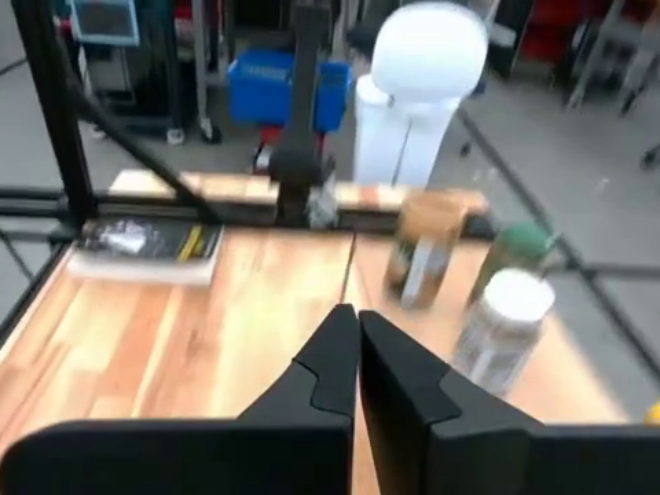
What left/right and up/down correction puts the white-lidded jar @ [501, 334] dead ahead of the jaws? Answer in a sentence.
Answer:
Before approaching the white-lidded jar @ [501, 334], the arm must first move 4.9 inches right and 4.6 inches down.
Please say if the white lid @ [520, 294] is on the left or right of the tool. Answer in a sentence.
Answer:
In the photo, the white lid @ [520, 294] is found to the right of the gripper.
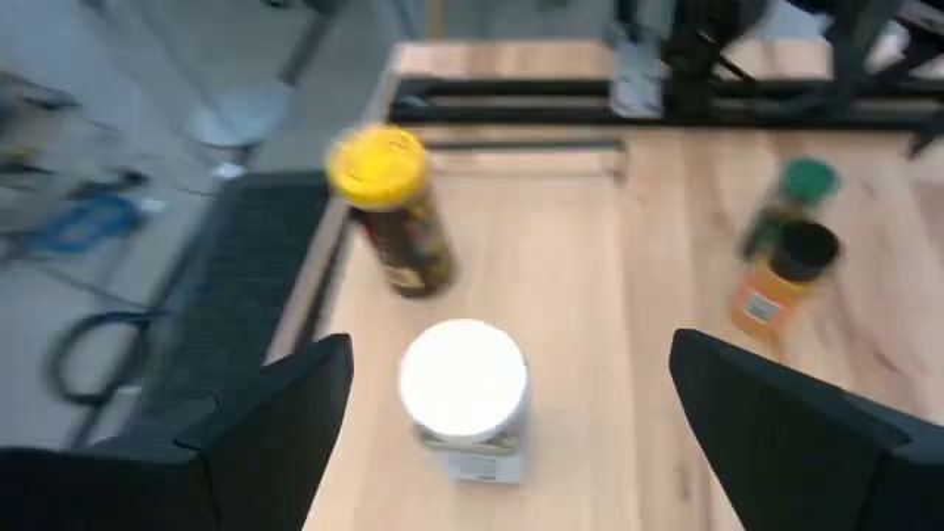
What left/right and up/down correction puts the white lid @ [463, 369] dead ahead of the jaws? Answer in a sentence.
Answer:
Before approaching the white lid @ [463, 369], the arm must first move 0.6 inches left and 1.6 inches down.
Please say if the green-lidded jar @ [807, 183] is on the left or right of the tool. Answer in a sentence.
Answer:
In the photo, the green-lidded jar @ [807, 183] is found to the right of the gripper.
